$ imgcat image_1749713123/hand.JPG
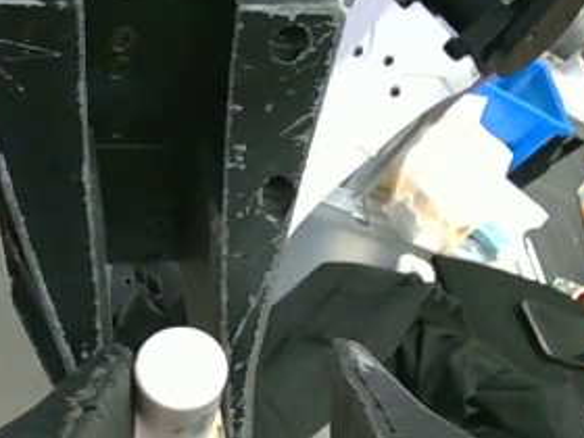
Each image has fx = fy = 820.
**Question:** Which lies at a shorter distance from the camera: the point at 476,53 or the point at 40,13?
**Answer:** The point at 40,13.

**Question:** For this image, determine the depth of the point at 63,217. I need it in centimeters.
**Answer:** 16.1 centimetres.

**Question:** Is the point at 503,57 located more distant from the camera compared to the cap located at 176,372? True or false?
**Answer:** True.

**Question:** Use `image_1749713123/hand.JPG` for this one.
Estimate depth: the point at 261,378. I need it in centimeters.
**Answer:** 60.5 centimetres.

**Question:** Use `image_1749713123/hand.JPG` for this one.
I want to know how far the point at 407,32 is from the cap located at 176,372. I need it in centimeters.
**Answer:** 40.7 centimetres.

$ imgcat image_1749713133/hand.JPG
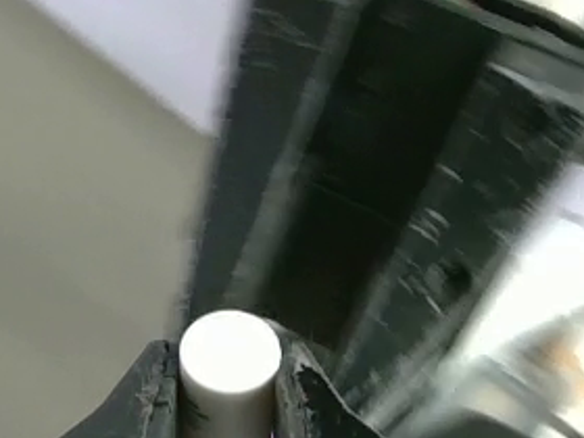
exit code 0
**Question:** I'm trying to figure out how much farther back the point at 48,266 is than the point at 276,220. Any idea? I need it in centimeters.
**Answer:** 44.0 centimetres.

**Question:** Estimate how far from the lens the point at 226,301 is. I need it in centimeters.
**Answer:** 16.7 centimetres.

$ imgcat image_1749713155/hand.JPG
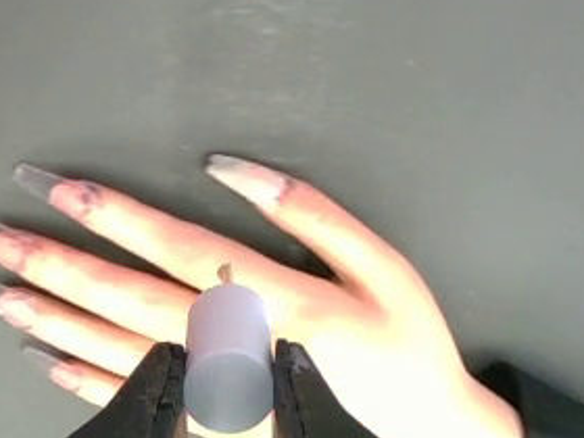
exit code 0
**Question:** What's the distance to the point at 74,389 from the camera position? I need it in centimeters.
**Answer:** 25.1 centimetres.

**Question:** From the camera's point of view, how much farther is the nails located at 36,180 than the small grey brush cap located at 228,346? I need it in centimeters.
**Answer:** 9.9 centimetres.

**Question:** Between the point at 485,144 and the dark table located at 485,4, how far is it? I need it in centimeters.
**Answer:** 4.9 centimetres.

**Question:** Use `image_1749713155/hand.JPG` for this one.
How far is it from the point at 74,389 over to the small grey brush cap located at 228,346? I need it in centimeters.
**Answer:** 13.6 centimetres.

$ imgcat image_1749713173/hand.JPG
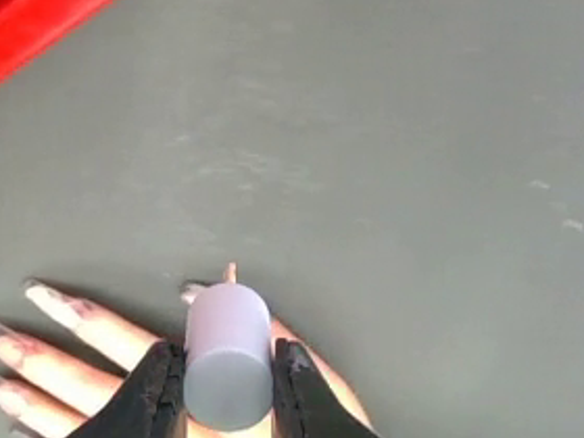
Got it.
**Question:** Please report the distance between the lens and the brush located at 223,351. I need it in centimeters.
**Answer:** 13.1 centimetres.

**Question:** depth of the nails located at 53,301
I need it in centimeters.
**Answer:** 27.3 centimetres.

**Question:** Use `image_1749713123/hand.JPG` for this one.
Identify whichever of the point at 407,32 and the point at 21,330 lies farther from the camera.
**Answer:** The point at 21,330.

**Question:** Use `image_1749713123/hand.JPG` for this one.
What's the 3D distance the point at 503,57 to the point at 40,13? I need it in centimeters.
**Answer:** 39.8 centimetres.

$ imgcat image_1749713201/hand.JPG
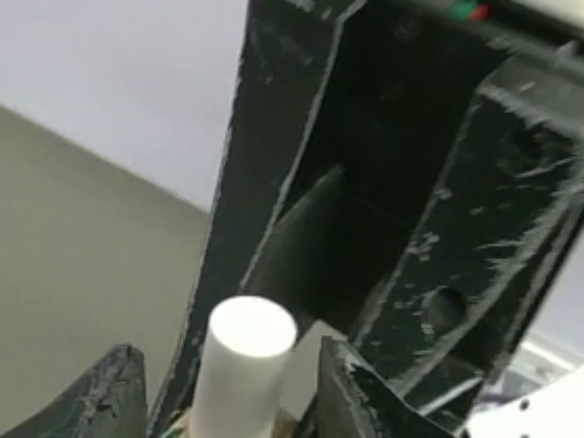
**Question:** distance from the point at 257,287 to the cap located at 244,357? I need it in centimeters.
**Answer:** 3.5 centimetres.

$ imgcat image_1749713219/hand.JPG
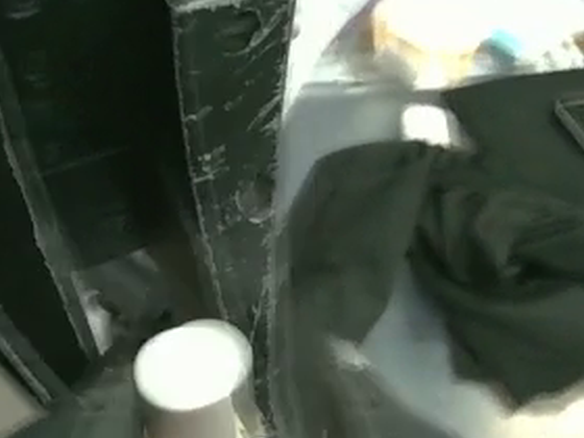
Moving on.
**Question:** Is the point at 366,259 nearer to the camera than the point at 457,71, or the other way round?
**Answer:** The point at 366,259.

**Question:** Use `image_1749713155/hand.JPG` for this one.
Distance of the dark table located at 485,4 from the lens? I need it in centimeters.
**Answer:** 27.7 centimetres.

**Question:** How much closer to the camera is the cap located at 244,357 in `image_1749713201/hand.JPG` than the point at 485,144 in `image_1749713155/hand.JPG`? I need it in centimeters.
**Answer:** 15.9 centimetres.

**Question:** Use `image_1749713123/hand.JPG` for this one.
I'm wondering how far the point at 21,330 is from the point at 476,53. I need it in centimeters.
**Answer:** 37.2 centimetres.

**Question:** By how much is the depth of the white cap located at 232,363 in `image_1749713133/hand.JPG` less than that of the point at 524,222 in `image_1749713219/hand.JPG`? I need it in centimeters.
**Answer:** 56.7 centimetres.

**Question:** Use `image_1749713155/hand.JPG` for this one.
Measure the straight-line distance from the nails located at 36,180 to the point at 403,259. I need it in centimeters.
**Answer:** 12.1 centimetres.

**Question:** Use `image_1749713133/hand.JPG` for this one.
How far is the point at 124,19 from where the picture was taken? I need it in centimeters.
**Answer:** 80.7 centimetres.

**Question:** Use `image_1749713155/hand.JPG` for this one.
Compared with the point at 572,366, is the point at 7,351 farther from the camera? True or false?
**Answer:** False.

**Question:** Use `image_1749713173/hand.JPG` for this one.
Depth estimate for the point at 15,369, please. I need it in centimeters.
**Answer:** 27.2 centimetres.

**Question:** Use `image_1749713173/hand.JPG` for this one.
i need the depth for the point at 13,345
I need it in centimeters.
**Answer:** 26.9 centimetres.

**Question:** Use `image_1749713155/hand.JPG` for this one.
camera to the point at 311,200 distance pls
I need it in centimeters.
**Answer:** 25.7 centimetres.

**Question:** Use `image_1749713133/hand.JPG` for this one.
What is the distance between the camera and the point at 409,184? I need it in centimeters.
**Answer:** 17.8 centimetres.

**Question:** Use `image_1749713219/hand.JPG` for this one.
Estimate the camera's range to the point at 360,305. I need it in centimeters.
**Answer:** 61.5 centimetres.

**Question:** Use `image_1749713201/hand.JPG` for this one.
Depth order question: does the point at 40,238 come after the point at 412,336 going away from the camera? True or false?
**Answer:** True.

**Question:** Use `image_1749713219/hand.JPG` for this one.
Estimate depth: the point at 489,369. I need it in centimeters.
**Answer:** 67.1 centimetres.

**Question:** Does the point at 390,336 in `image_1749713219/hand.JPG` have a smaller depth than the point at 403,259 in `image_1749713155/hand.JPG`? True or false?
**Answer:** False.

